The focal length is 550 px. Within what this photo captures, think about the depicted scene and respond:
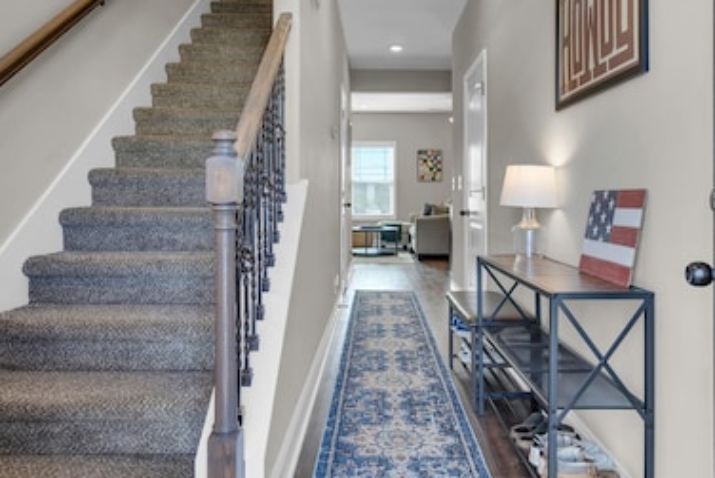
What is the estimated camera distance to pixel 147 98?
314 cm

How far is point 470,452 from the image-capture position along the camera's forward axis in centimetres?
233

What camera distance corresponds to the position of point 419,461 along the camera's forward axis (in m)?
2.26

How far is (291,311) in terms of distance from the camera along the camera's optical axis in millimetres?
2203

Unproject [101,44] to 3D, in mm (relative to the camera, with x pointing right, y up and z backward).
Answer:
(-1261, 968, -2702)

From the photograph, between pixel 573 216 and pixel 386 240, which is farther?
pixel 386 240

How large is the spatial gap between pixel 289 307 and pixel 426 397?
1176 mm

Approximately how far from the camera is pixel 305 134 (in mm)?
2795

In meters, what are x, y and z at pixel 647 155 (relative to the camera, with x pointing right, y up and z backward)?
(0.94, 0.27, -1.72)

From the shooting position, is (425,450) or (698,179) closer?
(698,179)

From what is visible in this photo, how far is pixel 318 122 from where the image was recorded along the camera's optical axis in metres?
3.39

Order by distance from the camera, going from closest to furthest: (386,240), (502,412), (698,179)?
(698,179), (502,412), (386,240)

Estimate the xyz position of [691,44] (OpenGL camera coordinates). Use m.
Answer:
(0.94, 0.54, -1.46)

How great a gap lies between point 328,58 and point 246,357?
288 centimetres

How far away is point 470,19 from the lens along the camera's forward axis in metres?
4.87

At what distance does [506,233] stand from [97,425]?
2.70 meters

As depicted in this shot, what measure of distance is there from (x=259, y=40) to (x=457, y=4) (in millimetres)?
2433

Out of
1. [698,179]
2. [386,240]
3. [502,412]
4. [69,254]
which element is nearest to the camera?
[698,179]

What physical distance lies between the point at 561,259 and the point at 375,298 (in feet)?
10.6

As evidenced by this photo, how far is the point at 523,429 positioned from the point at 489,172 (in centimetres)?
231

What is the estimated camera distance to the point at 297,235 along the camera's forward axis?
2306 millimetres

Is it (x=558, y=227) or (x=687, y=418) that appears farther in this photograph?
(x=558, y=227)

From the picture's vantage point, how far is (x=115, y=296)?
7.23 feet
